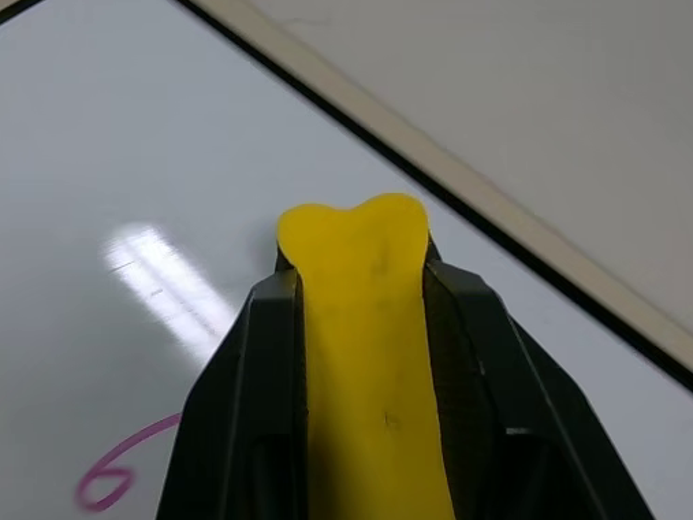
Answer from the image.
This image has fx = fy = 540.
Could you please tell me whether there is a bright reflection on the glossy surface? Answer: Yes, a bright patch of light is reflected on the surface.
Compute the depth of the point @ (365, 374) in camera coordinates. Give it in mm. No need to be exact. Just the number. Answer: 94
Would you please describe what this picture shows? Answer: A yellow object with a two-lobed end is held between two black gripper fingers in front of a glossy white surface that has a curly purple mark and a dark-edged border.
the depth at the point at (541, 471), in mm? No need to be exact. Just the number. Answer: 66
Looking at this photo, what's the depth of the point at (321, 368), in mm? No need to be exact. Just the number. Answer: 94
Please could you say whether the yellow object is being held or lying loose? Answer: Held between the gripper fingers.
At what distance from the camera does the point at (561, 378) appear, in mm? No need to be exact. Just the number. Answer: 71
